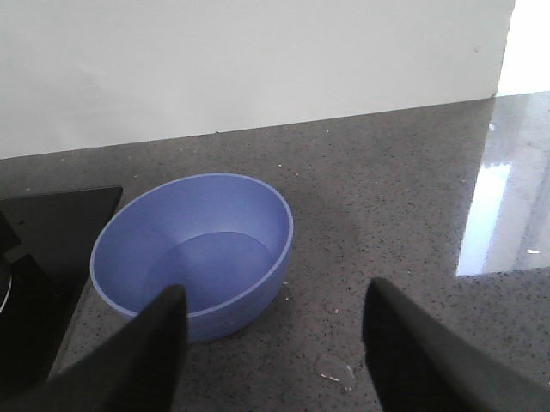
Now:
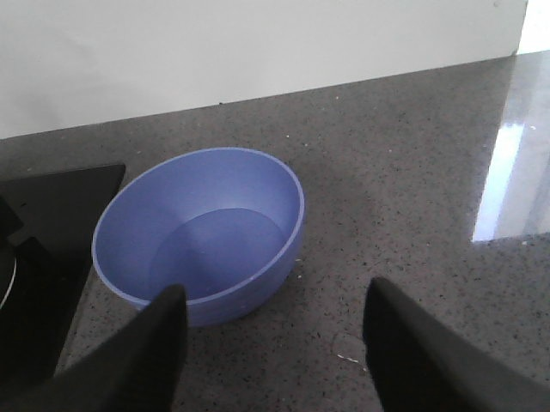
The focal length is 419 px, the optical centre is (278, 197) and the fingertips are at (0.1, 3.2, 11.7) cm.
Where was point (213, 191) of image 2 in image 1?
[207, 215]
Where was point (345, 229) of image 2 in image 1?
[331, 255]
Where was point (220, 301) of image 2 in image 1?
[211, 316]
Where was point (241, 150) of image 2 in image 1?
[236, 176]
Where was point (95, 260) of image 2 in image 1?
[93, 274]
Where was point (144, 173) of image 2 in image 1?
[143, 195]
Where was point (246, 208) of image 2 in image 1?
[237, 231]
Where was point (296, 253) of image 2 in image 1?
[284, 275]
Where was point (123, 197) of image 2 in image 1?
[122, 216]
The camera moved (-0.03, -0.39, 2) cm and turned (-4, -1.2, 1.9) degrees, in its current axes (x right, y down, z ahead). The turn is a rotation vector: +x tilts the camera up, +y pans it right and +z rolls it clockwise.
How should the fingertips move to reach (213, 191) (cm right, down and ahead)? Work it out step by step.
Same point in image 1: (207, 215)
Lens distortion: small
Corrected for the turn = (207, 215) rotated by (4, 1.2, -1.9) degrees = (216, 188)
Parallax in x = 216 - 213 = 3 px, too small to triangulate
Estimated depth ≈ 37.1 cm
Right of the camera = (x - centre x) * depth / focal length = (213 - 278) * 37.1 / 419 = -5.8 cm
Down from the camera = (y - centre y) * depth / focal length = (191 - 197) * 37.1 / 419 = -0.5 cm
From the fingertips = (right, down, depth) - fingertips = (-5.8, -0.5, 37.1) - (0.1, 3.2, 11.7) = (-5.9, -3.7, 25.4) cm
If I closed now, would that point be between the fingertips? no
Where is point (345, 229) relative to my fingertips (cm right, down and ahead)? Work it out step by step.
Same point in image 1: (331, 255)
Lens distortion: small
Corrected for the turn = (331, 255) rotated by (4, 1.2, -1.9) degrees = (341, 224)
Parallax in y = 224 - 229 = -5 px, too small to triangulate
Estimated depth ≈ 35.5 cm
Right of the camera = (x - centre x) * depth / focal length = (345 - 278) * 35.5 / 419 = 5.7 cm
Down from the camera = (y - centre y) * depth / focal length = (229 - 197) * 35.5 / 419 = 2.7 cm
From the fingertips = (right, down, depth) - fingertips = (5.7, 2.7, 35.5) - (0.1, 3.2, 11.7) = (5.6, -0.5, 23.8) cm
If I closed now, would that point be between the fingertips? no
